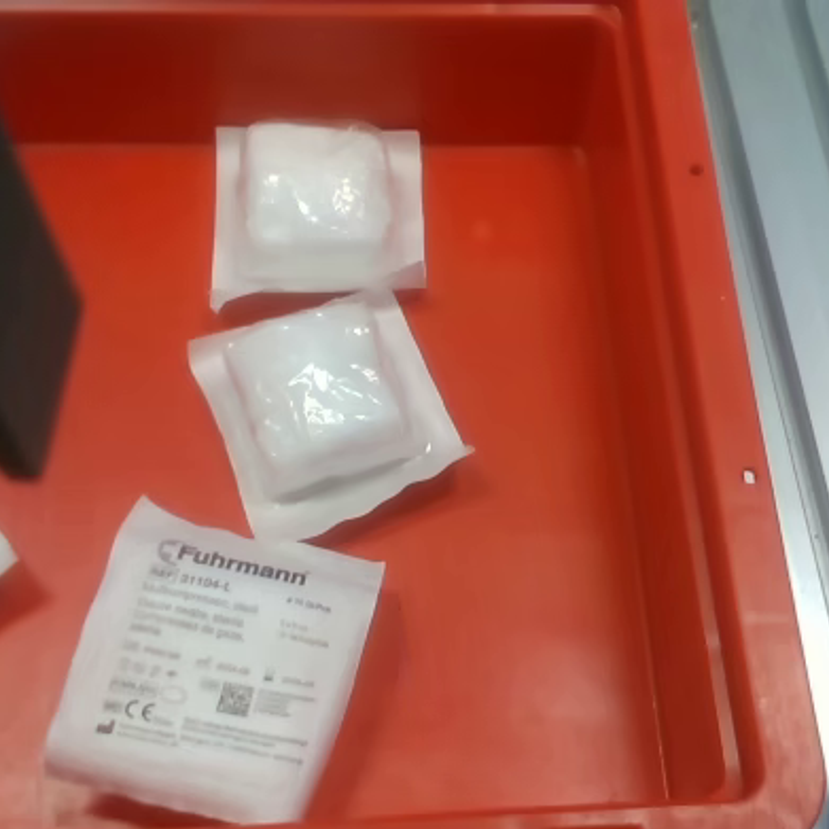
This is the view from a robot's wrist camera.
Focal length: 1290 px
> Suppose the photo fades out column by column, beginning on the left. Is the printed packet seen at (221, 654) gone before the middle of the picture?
yes
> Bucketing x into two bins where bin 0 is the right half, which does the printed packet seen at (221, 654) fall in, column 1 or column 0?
column 1
